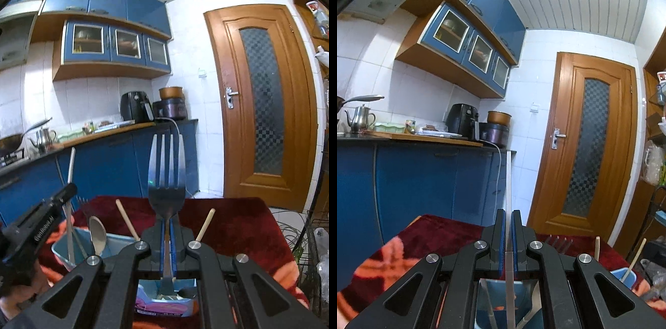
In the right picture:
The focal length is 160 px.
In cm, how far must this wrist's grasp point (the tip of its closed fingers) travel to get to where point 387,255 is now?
25.5

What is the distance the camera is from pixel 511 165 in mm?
1537

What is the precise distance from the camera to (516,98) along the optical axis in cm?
149.1

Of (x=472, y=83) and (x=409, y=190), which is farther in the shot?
(x=472, y=83)

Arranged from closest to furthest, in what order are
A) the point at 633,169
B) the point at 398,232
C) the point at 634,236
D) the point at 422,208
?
the point at 398,232, the point at 422,208, the point at 634,236, the point at 633,169

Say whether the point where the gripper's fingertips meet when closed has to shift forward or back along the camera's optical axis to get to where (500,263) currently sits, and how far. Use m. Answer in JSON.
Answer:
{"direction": "back", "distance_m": 0.061}

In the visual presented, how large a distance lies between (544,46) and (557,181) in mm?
1471

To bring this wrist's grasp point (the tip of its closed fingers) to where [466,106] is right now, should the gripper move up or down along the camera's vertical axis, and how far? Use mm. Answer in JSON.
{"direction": "up", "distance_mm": 471}

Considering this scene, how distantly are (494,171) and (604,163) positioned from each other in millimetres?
947

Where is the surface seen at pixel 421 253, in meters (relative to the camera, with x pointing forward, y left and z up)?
(0.231, 0.154, -0.165)

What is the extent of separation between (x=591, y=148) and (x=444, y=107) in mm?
1312

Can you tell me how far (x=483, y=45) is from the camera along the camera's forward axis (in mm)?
1009

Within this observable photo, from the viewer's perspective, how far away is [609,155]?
3.652 ft

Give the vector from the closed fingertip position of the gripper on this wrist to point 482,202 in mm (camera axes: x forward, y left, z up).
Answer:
(1038, 157, -246)

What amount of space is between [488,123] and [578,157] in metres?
0.829

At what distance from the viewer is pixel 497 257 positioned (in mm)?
70

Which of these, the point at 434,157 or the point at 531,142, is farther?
the point at 531,142

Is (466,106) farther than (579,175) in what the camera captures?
No

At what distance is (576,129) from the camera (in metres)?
1.199

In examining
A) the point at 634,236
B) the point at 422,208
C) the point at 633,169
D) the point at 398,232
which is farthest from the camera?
the point at 633,169

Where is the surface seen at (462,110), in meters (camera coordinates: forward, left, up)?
(1.059, 0.282, 0.388)

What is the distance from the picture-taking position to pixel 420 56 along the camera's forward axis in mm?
716

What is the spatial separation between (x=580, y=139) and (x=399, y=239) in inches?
53.37

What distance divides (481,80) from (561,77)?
0.722 m

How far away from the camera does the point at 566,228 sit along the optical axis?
1255 millimetres

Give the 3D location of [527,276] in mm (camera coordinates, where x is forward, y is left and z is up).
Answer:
(62, -12, -55)

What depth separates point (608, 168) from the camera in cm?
112.2
